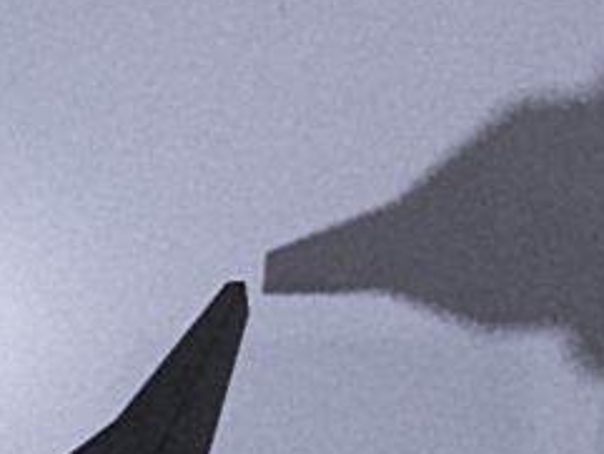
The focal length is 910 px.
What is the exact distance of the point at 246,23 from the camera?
5.75 inches

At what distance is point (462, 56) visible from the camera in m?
0.14

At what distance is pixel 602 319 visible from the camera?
15.0cm

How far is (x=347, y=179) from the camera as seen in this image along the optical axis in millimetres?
150

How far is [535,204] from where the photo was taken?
147 millimetres

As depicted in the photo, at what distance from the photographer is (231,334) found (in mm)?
138

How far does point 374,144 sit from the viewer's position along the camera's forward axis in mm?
148

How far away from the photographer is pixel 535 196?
0.483 ft
